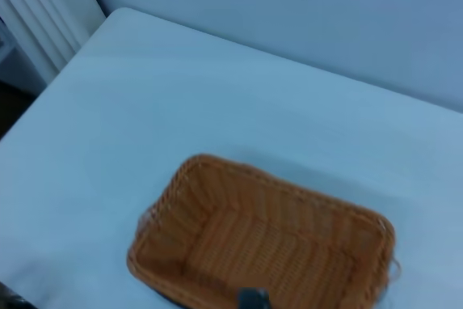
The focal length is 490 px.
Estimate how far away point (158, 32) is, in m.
0.990
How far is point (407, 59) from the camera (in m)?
0.743
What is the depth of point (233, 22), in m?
0.900
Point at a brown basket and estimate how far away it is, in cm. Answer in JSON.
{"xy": [269, 257], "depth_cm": 71.8}
